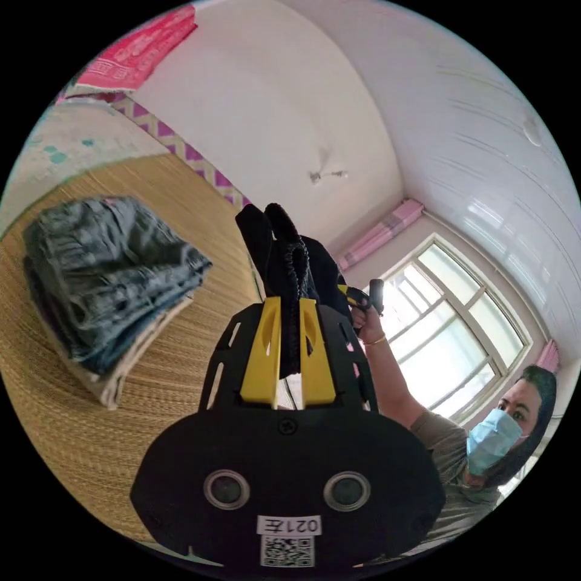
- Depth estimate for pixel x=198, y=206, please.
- 1.23 m
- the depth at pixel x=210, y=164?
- 1.64 m
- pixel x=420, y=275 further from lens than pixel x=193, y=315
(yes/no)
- Yes
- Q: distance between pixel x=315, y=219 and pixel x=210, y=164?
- 1.89 m
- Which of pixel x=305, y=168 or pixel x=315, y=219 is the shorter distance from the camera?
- Pixel x=305, y=168
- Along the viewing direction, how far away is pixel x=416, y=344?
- 2.32 m
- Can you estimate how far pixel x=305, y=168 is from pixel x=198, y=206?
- 1.67 m
